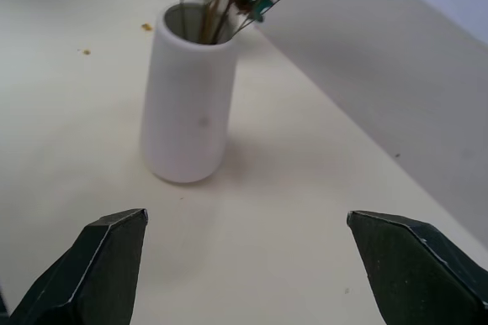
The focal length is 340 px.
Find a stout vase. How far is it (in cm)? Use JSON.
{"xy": [187, 94], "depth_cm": 23.3}
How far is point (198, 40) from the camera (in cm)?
24.7
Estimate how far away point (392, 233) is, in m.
0.081
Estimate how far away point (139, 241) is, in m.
0.097
